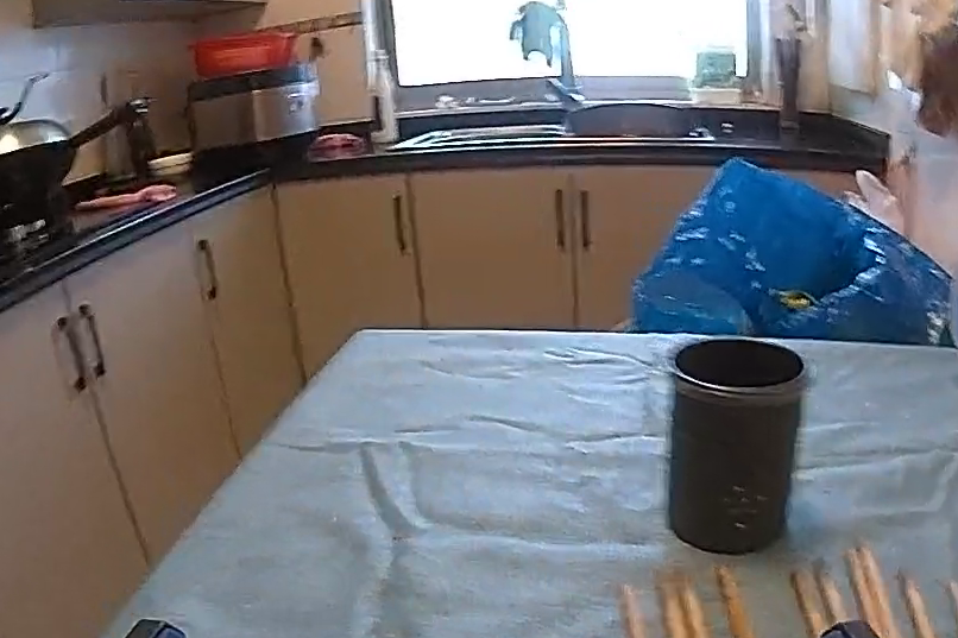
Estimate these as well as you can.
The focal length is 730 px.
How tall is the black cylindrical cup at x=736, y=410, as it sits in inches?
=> roughly 3.9 in
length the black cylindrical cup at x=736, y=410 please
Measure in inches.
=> roughly 4.9 in
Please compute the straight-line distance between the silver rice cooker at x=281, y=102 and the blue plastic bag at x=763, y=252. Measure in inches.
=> roughly 47.7 in
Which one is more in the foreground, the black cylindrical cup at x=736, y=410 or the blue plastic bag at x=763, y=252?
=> the black cylindrical cup
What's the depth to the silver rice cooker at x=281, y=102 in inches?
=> roughly 61.5 in
